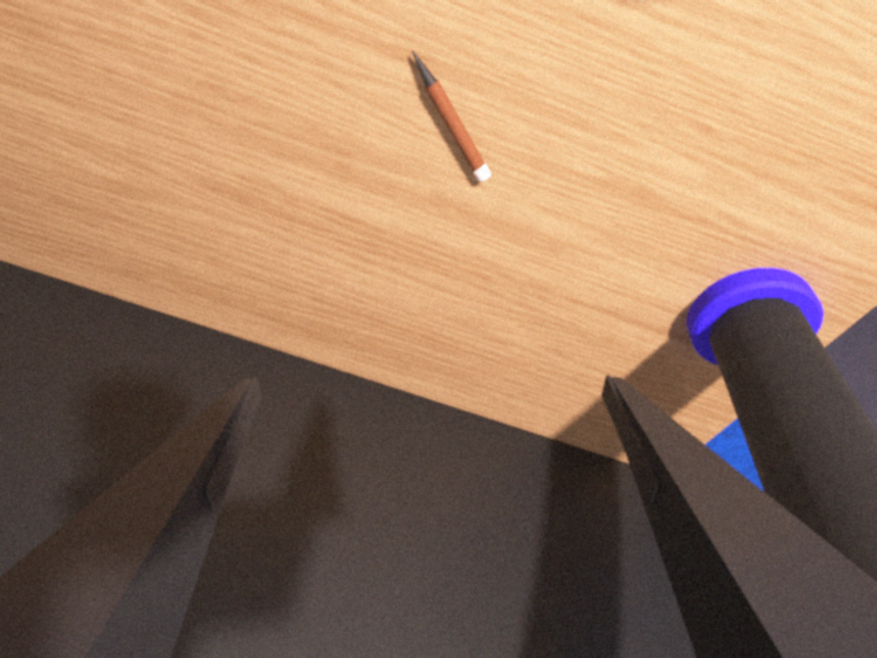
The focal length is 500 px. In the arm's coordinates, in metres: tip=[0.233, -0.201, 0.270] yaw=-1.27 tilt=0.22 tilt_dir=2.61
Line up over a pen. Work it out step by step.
Pen: at (452, 121)
Spot straight below the gripper: (493, 97)
Offset right in the picture ≈ -0.024 m
Offset up in the picture ≈ -0.013 m
Picture right, in the arm's axes = (cos(yaw), sin(yaw)) = (cos(-1.27), sin(-1.27)) = (0.296, -0.955)
Picture up, in the arm's axes = (-sin(yaw), cos(yaw)) = (0.955, 0.296)
Move = offset right × picture right + offset up × picture up = -0.024 × (0.296, -0.955) + (-0.013) × (0.955, 0.296) = (-0.020, 0.019) m
Goal = tip + move = (0.233, -0.201) + (-0.020, 0.019) = (0.213, -0.182) m
Distance to move = √((-0.020)² + 0.019²) = 0.028 m
Lined up before moving (within 0.02 m)? 0.028 ≥ 0.02, so no
